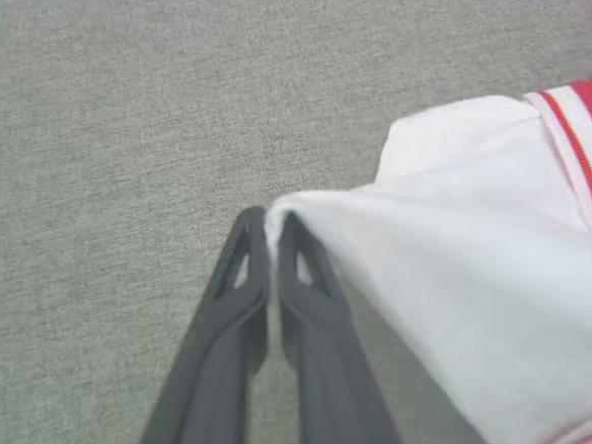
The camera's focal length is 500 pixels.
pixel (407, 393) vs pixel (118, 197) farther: pixel (118, 197)
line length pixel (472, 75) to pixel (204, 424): 18.3 cm
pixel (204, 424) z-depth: 6.3 cm
